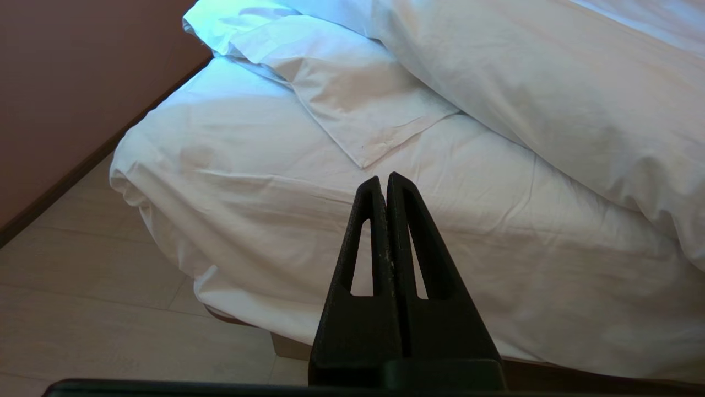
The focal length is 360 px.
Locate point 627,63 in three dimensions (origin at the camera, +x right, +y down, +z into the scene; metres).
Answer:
(0.286, -0.147, 0.375)

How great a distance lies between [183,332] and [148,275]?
21.5 centimetres

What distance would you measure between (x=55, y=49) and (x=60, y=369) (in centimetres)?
96.0

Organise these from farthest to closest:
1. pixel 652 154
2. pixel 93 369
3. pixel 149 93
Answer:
pixel 149 93
pixel 93 369
pixel 652 154

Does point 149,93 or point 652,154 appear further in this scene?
point 149,93

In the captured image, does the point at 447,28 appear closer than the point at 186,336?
Yes

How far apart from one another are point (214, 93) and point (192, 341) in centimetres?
60.7

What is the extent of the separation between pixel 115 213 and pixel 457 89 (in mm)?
1120

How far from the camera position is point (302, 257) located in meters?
0.478

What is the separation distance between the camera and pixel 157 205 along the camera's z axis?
466mm

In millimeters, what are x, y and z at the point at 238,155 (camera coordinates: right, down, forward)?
(-150, -61, 461)

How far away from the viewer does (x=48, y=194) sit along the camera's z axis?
1.145 metres

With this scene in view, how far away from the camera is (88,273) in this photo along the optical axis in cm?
97.7

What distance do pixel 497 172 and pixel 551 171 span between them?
0.061m

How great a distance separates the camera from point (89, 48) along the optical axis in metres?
1.240

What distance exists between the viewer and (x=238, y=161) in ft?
1.504

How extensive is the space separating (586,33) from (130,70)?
1.599m

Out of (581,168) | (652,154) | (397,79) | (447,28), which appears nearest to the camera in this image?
(652,154)

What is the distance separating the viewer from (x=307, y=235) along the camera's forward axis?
0.463m

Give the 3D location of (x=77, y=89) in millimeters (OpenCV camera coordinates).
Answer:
(-948, -386, 1214)

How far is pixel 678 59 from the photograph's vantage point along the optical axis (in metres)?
0.377

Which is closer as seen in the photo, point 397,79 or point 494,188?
point 494,188

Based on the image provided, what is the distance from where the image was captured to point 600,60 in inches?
14.97
